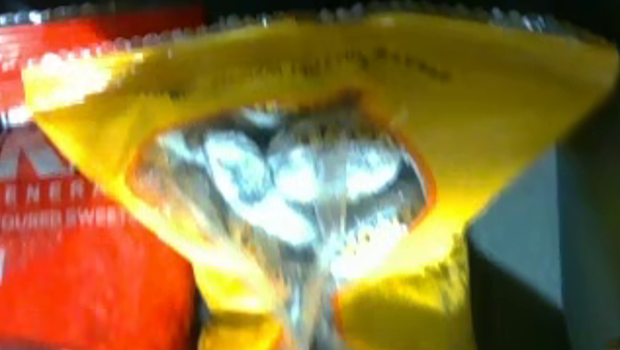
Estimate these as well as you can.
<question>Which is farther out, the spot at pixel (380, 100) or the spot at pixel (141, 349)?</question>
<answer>The spot at pixel (141, 349).</answer>
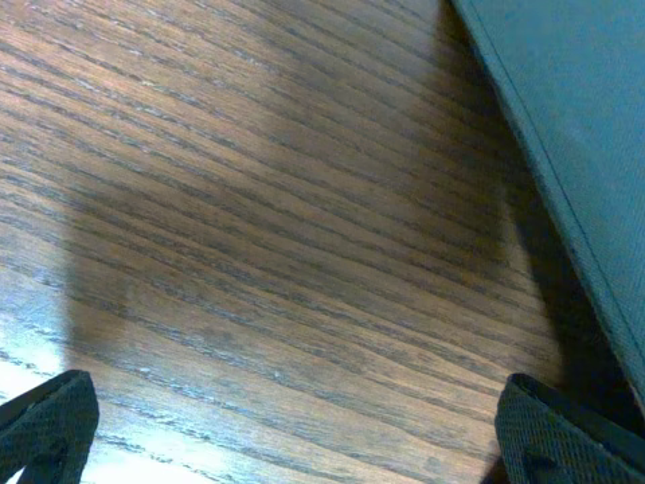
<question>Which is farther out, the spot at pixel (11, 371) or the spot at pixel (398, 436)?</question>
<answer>The spot at pixel (398, 436).</answer>
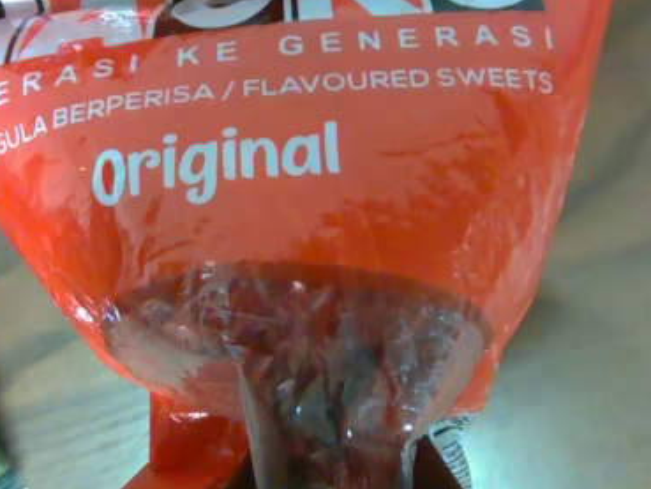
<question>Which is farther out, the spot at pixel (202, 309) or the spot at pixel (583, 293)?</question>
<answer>The spot at pixel (583, 293).</answer>
